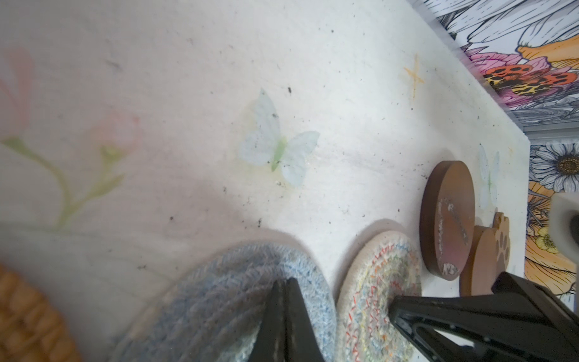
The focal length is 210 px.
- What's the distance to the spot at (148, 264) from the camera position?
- 7.5 cm
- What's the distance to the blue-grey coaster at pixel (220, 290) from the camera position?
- 8.6 cm
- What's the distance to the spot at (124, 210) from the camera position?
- 7.0 cm
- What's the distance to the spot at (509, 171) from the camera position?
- 39.5 cm
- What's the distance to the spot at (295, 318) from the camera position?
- 7.2 cm
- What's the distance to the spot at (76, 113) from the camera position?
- 6.1 cm
